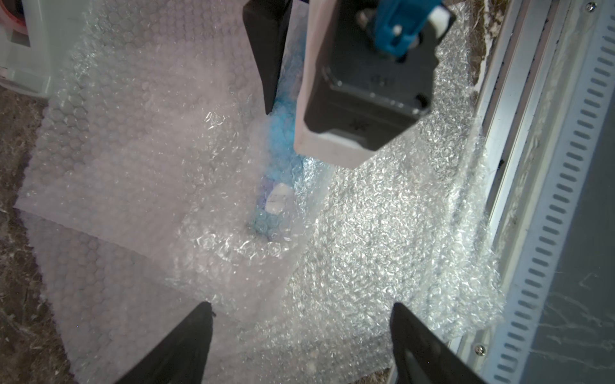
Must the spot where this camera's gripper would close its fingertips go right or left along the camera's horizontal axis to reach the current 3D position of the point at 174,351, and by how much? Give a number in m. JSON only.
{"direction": "left", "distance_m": 0.038}

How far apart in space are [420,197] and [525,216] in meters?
0.111

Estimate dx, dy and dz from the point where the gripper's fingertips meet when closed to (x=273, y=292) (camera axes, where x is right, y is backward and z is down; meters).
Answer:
(-0.028, -0.127, 0.047)

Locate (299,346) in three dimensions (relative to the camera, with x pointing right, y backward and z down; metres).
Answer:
(-0.001, -0.222, 0.149)

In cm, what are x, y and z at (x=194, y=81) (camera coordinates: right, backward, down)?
(-10.8, -22.2, -10.6)

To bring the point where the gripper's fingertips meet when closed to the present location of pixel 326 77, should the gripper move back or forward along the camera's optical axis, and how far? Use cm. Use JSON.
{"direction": "back", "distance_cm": 3.8}

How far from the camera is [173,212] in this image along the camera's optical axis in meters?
0.222

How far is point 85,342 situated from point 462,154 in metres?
0.432

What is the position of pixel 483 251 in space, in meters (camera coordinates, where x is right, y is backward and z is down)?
(0.191, -0.223, 0.058)

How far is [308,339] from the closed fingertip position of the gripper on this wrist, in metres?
0.157

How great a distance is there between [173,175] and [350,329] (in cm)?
23.5

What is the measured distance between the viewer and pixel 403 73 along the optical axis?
6.2cm

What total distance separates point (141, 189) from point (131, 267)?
0.076 meters

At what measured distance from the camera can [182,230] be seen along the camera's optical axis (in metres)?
0.222

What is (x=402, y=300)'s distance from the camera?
0.730 feet

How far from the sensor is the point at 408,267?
222 millimetres

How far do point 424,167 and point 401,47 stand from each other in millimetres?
190

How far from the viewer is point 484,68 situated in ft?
0.738

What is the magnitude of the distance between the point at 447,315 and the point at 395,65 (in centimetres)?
25.5

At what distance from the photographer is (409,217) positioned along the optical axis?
223 millimetres

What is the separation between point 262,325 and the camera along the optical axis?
0.728ft

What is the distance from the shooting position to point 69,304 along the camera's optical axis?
0.222 metres
